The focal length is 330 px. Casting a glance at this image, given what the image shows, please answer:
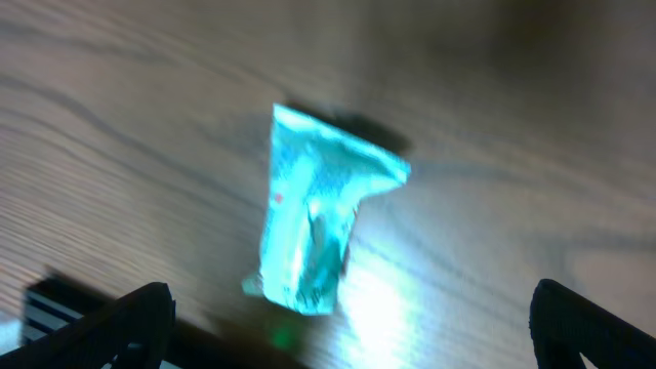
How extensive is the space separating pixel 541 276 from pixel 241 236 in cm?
19.6

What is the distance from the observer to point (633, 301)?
192mm

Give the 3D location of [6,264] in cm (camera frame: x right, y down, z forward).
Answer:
(-28.8, 7.1, 29.3)

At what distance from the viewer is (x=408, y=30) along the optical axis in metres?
0.19

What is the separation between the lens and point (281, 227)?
179mm

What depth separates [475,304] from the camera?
0.21m

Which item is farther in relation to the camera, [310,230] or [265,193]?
[265,193]

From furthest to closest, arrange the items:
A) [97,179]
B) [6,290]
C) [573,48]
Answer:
[6,290] → [97,179] → [573,48]

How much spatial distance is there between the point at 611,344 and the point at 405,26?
0.17 metres

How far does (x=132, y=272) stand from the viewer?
10.43 inches

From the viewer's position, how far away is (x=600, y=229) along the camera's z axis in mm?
188

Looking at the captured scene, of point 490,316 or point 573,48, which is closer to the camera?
point 573,48

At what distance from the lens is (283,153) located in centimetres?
19.0

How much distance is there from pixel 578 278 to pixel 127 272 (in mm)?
319

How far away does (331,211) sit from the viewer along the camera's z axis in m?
0.18

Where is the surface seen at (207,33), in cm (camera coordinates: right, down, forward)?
(-8.0, -9.8, 21.4)

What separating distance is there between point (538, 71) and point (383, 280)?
0.503ft

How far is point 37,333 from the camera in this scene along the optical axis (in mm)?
275

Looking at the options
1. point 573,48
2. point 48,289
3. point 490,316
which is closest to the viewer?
point 573,48

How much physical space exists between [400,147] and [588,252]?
0.411 ft

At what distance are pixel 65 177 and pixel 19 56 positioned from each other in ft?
0.31

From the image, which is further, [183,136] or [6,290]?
[6,290]

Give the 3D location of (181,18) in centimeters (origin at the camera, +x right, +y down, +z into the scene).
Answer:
(-9.7, -10.8, 21.6)
